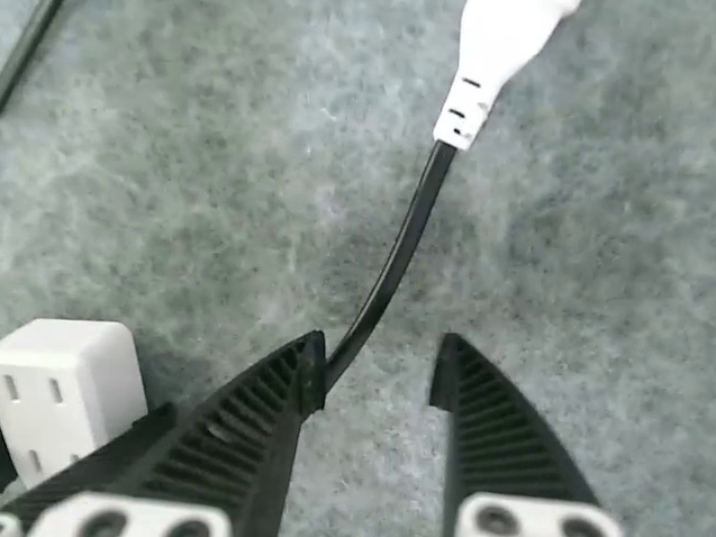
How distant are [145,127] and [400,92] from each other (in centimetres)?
6.6

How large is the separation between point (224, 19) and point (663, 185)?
112mm

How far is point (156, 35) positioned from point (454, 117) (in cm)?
7.6

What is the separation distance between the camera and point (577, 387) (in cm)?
13.0

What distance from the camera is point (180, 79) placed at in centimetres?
12.8

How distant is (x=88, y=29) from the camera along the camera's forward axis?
12.9 cm

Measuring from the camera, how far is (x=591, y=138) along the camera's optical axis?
0.118 m

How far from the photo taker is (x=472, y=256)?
0.416 ft

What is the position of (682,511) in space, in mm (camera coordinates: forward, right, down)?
(133, 86, 65)

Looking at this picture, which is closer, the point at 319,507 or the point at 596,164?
the point at 596,164

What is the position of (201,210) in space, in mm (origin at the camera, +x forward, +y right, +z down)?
(134, -41, -15)

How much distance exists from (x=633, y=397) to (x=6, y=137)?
17.8cm

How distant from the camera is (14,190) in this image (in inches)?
5.49

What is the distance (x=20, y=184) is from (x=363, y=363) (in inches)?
4.10

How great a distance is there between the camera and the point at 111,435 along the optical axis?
0.129m

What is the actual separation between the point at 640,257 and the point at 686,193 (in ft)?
0.058

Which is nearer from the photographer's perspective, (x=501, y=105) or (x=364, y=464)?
(x=501, y=105)

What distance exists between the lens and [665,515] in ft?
0.437

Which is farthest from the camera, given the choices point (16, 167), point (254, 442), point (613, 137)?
point (16, 167)

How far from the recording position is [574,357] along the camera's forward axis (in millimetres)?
129

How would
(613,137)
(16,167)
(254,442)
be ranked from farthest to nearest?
(16,167) > (613,137) > (254,442)

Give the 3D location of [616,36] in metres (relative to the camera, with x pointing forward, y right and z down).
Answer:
(0.114, 0.058, -0.052)
